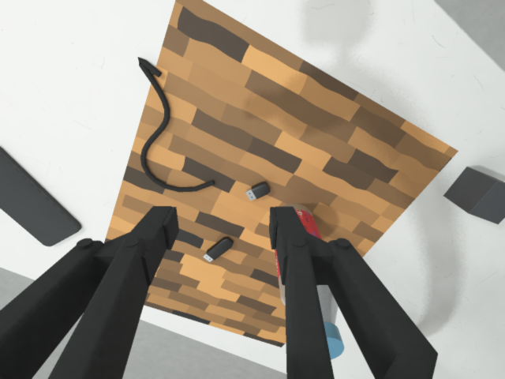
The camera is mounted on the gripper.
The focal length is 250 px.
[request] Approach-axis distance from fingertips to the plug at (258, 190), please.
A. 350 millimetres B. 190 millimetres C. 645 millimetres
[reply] B. 190 millimetres
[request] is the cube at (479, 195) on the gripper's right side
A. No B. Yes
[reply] B. Yes
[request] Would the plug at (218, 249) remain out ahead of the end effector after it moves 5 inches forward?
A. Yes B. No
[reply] A. Yes
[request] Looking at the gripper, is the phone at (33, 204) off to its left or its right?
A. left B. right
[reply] A. left
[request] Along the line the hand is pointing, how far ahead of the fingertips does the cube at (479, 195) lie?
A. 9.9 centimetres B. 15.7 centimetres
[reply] B. 15.7 centimetres
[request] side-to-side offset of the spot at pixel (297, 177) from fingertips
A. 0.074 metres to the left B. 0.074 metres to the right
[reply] B. 0.074 metres to the right
